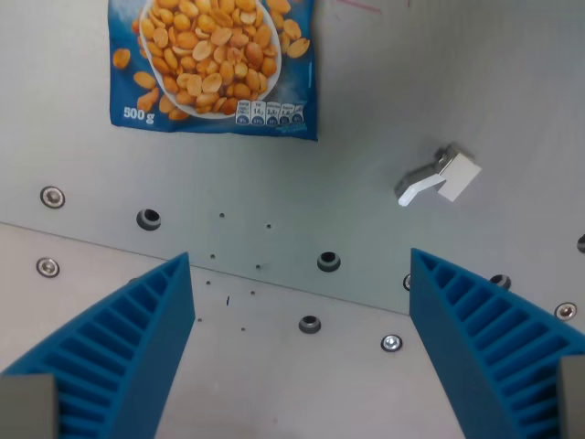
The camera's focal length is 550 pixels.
Relative to the camera, the surface at x=289, y=159 sits at a depth of 37.5 cm.
From where the picture was taken, the surface at x=429, y=112 is about 36.0 cm away.
In camera coordinates, the surface at x=560, y=242 has a depth of 40.5 cm.
Relative to the camera, the surface at x=435, y=234 sits at a depth of 40.2 cm.
